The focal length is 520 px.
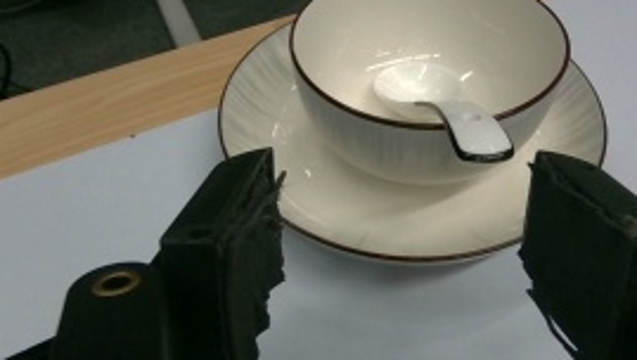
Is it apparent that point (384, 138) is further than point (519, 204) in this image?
No

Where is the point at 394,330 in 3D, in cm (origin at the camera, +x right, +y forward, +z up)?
(3.1, 20.5, -6.0)

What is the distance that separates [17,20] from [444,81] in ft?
5.760

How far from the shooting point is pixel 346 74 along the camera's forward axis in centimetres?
24.8

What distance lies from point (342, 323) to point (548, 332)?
0.082 metres

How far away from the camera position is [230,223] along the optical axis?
7.6 cm

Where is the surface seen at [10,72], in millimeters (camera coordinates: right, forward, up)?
(-844, 1468, 298)

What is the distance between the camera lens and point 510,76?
233mm

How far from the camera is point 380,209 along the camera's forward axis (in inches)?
9.22

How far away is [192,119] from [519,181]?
6.99 inches

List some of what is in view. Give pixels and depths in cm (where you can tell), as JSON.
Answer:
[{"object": "white ceramic spoon", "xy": [441, 107]}, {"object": "white bowl", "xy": [432, 20], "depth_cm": 25.1}]

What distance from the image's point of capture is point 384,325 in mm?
207

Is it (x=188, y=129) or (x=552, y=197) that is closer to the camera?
(x=552, y=197)

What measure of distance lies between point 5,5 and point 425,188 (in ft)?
6.151

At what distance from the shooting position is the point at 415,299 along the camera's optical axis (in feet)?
0.697

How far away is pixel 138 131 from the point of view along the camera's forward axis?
0.319 metres

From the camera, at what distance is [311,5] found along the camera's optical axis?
228 millimetres

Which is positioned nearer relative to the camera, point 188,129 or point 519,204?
point 519,204
